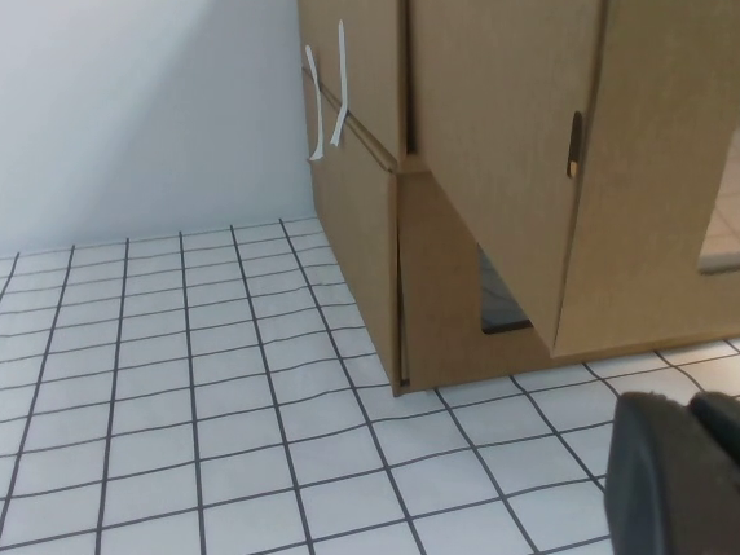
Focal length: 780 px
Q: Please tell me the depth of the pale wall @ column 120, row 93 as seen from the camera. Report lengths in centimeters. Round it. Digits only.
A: 62
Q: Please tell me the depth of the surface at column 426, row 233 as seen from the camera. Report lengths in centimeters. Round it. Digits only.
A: 40
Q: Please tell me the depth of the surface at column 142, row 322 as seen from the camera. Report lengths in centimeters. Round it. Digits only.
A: 54
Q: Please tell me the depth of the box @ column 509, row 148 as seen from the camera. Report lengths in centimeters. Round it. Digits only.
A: 26
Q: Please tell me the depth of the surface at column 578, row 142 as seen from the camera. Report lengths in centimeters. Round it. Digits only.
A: 21
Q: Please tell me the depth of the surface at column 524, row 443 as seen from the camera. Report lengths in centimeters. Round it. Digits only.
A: 38
